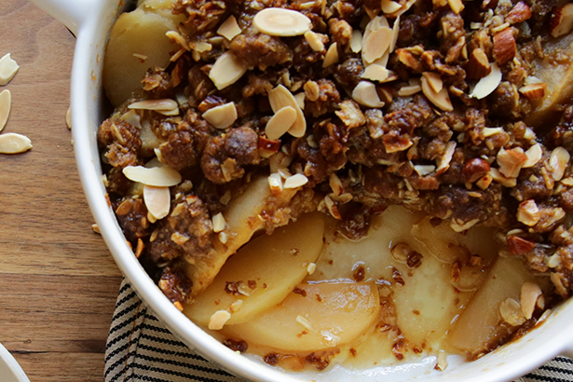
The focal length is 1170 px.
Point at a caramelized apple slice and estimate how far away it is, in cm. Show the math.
Position in the image: (313, 319)
Endpoints: (226, 336), (379, 300)
Apparent span = sqrt((379 - 226)^2 + (336 - 300)^2) = 157 px
Real span ≈ 5.4 cm
Depth = focal length * real span / apparent span = 1170 * 5.4 / 157 = 40.2 cm
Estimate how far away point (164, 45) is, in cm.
38.7
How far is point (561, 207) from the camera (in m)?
0.38
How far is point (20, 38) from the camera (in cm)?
47.4
